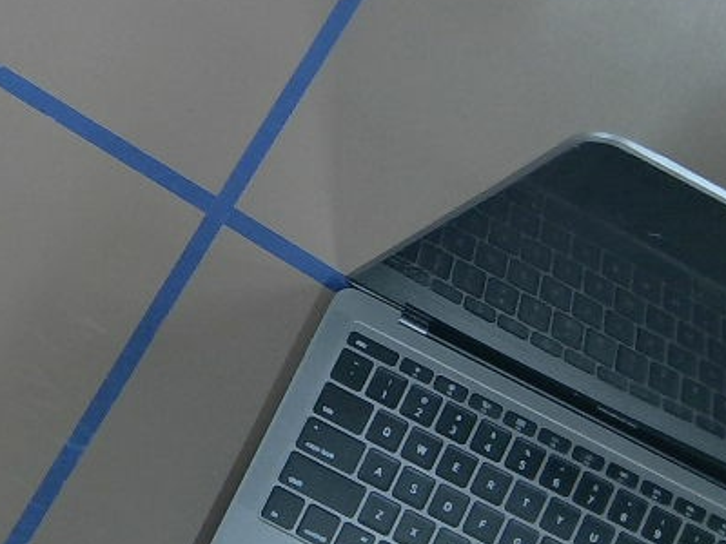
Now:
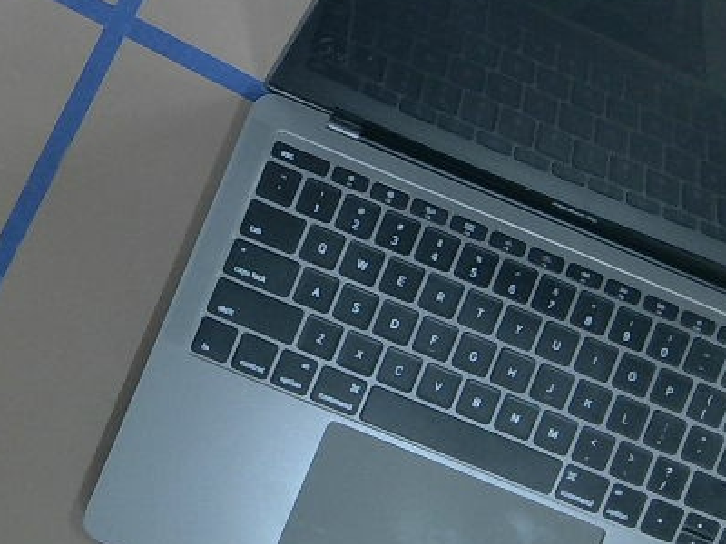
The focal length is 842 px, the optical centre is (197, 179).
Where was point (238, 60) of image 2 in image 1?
[322, 253]
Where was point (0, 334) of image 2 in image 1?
[88, 484]
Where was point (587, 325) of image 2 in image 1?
[622, 521]
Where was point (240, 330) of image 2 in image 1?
[307, 501]
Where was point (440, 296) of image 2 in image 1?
[490, 484]
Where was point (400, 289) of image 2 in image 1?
[454, 474]
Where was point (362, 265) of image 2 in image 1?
[421, 450]
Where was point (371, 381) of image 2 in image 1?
out of view
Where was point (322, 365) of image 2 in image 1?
[379, 539]
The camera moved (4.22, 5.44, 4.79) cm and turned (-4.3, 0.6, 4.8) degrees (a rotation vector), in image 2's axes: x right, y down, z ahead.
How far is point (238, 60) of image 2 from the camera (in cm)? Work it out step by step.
Match in image 1: (322, 253)
Lens distortion: small
Corrected for the turn = (322, 253) rotated by (4.3, -0.6, -4.8) degrees = (316, 179)
Parallax in y = 179 − 60 = 119 px
Pixels from centre = 179 − 179 = 0 px
Depth = (focal length × move down − pixels from centre × move ahead) / parallax = (842 × 5.44 − 0 × 4.79) / 119 = (4580.48 − 0) / 119 = 4580.48 / 119 = 38.5 cm
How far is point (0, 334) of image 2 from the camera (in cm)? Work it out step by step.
Match in image 1: (88, 484)
Lens distortion: small
Corrected for the turn = (88, 484) rotated by (4.3, -0.6, -4.8) degrees = (104, 423)
Parallax in x = 104 − 0 = 104 px
Pixels from centre = 104 − 197 = -93 px
Depth = (focal length × move right − pixels from centre × move ahead) / parallax = (842 × 4.22 − (-93) × 4.79) / 104 = (3553.24 − (-445.47)) / 104 = 3998.71 / 104 = 38.4 cm
